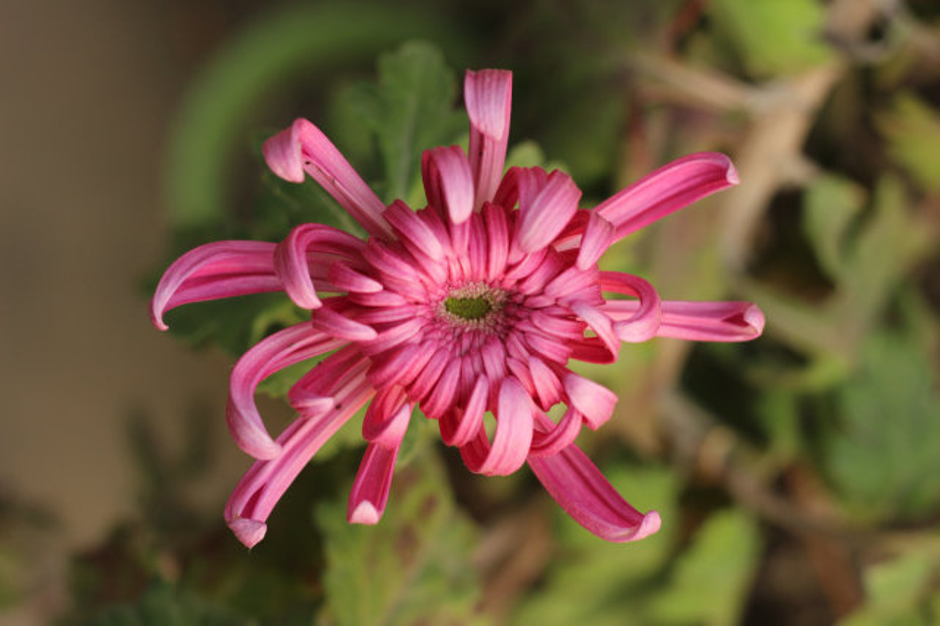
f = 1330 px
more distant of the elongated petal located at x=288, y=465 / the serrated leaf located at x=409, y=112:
the serrated leaf
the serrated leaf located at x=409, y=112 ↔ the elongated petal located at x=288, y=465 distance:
6.5 cm
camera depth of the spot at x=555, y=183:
16.4 cm
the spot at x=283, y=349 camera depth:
17.2 cm
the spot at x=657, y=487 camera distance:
29.3 cm
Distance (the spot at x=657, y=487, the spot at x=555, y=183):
14.3 cm
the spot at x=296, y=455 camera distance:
17.1 cm
